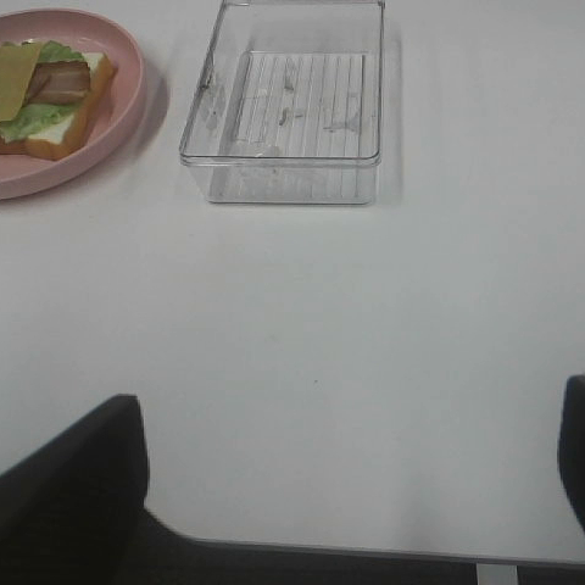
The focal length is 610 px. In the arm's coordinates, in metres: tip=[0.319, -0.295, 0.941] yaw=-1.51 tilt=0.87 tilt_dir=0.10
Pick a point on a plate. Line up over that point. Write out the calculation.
Plate: at (3, 176)
Going straight down, the gripper lands at: (349, 537)
Gap right in the picture ≈ -0.251 m
Gap up in the picture ≈ 0.246 m
Picture right, in the arm's axes = (cos(yaw), sin(yaw)) = (cos(-1.51), sin(-1.51)) = (0.061, -0.998)
Picture up, in the arm's axes = (-sin(yaw), cos(yaw)) = (0.998, 0.061)
Move = gap right × picture right + gap up × picture up = -0.251 × (0.061, -0.998) + 0.246 × (0.998, 0.061) = (0.230, 0.266) m
New position = tip + move = (0.319, -0.295) + (0.230, 0.266) = (0.549, -0.029) m
Length of the move = √(0.230² + 0.266²) = 0.352 m
Already lined up (within 0.02 m)? 0.352 ≥ 0.02, so no
